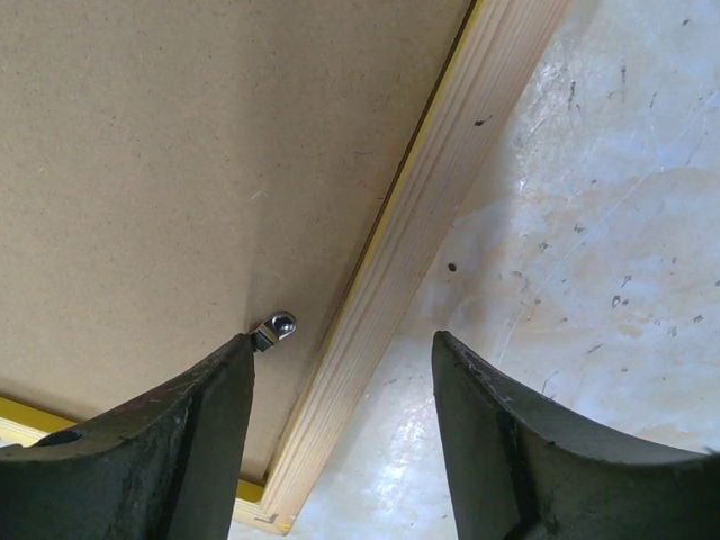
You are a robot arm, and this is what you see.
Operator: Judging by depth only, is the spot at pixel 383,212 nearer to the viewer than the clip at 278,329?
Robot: yes
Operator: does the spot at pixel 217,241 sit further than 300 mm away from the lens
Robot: no
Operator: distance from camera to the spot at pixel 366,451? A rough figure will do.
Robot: around 184 mm
